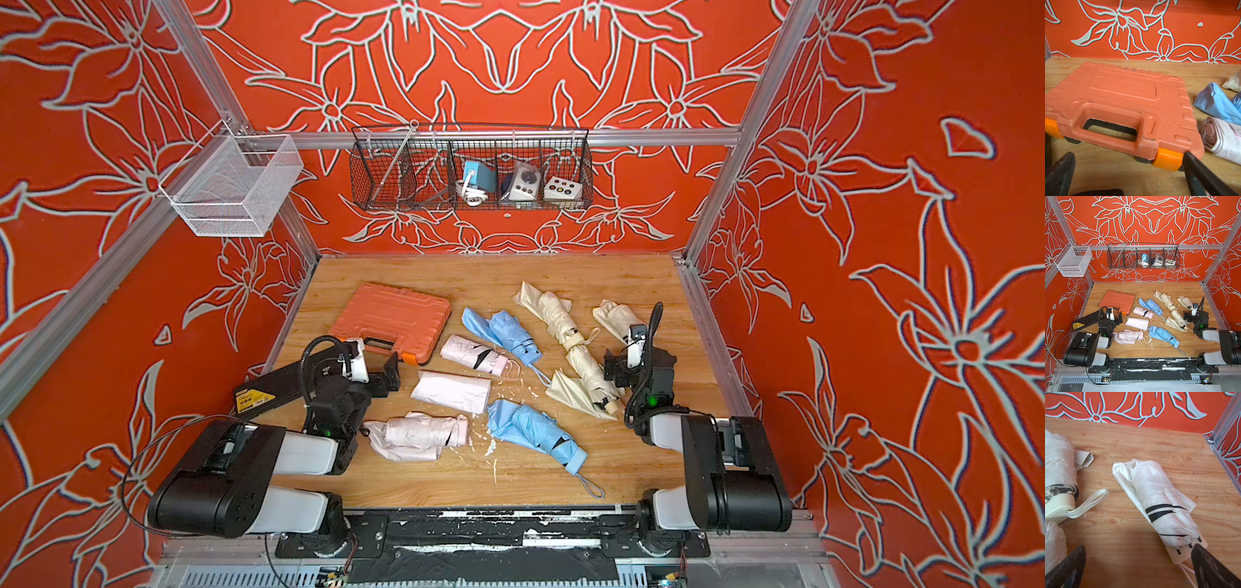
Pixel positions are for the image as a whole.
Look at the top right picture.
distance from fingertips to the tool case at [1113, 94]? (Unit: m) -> 0.124 metres
